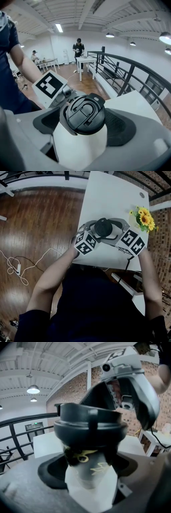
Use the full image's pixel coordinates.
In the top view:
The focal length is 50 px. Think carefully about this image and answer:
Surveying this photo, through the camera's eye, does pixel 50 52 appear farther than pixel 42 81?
Yes

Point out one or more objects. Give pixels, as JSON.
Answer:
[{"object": "cup", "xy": [84, 114]}]

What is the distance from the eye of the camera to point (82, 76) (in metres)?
2.039

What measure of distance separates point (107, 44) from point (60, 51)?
3767mm

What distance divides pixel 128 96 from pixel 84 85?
135.3cm

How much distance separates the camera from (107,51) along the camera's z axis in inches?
143.77

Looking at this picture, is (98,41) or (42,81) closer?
(42,81)

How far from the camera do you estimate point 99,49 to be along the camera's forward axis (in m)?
3.500

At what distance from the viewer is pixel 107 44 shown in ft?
10.806

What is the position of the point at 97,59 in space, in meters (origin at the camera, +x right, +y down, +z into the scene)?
(0.437, -0.933, 1.681)

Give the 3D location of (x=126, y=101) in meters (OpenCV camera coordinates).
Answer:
(0.306, 0.118, 0.311)

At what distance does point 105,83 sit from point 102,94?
39.7cm

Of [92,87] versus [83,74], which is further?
[83,74]

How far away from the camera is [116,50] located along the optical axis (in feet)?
11.890

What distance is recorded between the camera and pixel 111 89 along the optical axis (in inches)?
51.77

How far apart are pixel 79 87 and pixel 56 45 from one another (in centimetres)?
363.1

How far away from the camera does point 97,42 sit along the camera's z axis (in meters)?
3.169

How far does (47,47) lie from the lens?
252.0 cm
